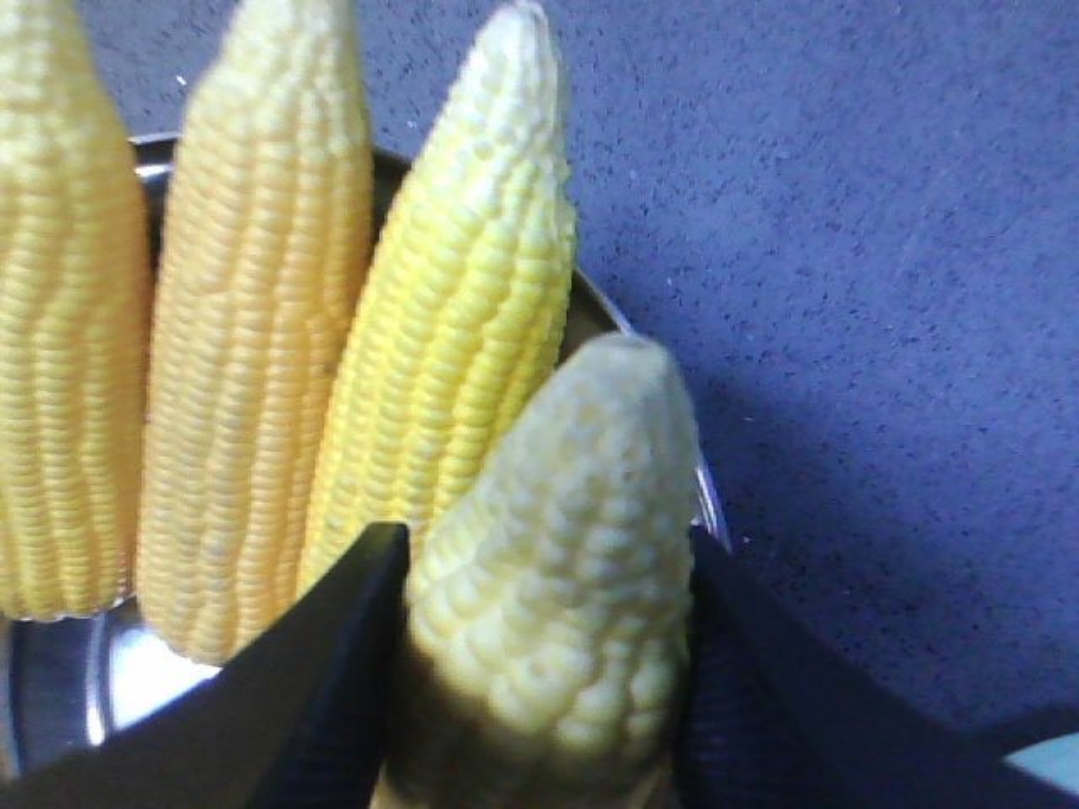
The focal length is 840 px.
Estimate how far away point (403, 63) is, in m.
0.386
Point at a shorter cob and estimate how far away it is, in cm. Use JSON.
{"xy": [542, 666], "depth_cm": 9.0}
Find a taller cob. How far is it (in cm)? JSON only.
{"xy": [73, 206], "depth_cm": 17.2}
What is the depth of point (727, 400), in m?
0.328
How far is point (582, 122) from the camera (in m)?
0.373
